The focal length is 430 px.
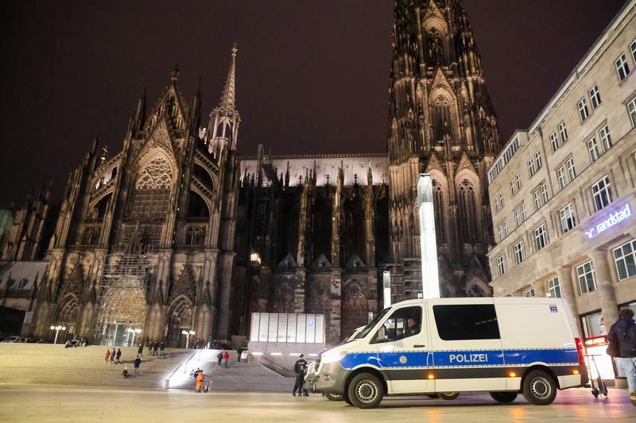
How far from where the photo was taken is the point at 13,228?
51.3m

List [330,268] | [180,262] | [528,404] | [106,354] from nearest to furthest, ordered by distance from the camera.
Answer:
[528,404]
[106,354]
[180,262]
[330,268]

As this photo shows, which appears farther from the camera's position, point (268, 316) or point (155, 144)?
point (155, 144)

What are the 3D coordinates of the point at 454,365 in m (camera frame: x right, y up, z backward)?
(2.70, -3.06, -8.48)

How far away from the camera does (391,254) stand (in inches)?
1668

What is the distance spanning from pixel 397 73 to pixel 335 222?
19.0 m

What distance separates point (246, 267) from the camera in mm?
44094

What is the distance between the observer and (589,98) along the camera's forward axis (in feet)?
62.5

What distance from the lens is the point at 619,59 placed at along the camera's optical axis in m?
17.2

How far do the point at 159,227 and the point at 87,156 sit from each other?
37.1ft

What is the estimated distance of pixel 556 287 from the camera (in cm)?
2130

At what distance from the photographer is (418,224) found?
41000mm

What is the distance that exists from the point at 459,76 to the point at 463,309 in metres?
45.5

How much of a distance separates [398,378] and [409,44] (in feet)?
164

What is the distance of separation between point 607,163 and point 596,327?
7304 millimetres

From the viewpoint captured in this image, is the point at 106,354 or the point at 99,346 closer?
the point at 106,354

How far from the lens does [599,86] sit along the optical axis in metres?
18.3

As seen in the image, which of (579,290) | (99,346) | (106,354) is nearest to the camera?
(579,290)

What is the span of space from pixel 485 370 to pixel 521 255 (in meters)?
18.7

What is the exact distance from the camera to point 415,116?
153 ft

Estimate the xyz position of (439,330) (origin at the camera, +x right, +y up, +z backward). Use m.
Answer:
(2.46, -2.42, -8.66)

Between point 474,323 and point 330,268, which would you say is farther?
point 330,268

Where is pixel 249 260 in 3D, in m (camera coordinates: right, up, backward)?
(-7.34, -5.26, -45.62)
